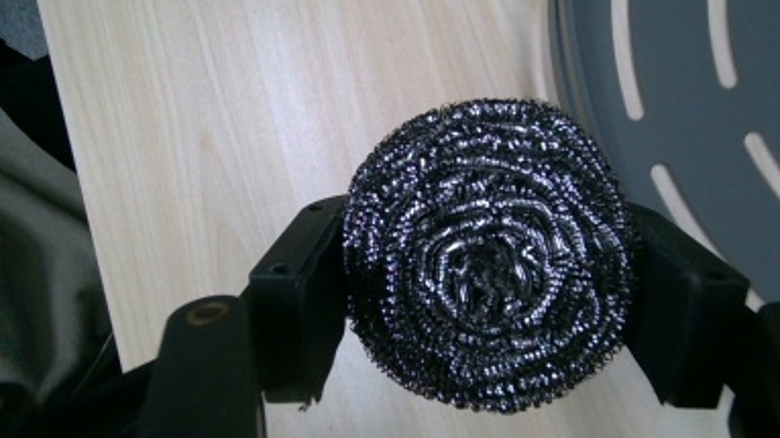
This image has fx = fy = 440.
What's the round steel-wool scourer's width, in mm?
45
What's the distance to the round steel-wool scourer from the camera position, in mm?
65
